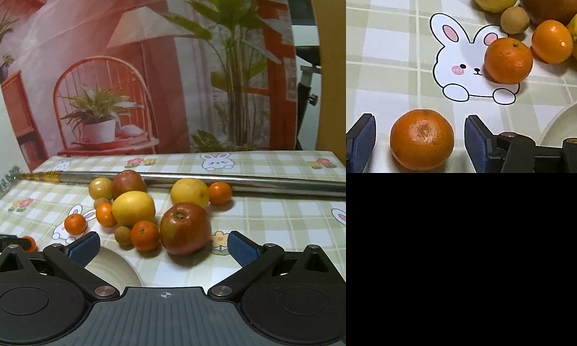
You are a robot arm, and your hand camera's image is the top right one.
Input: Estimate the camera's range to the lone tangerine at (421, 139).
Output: 5.8 inches
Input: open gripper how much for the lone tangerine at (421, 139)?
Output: 1.3 inches
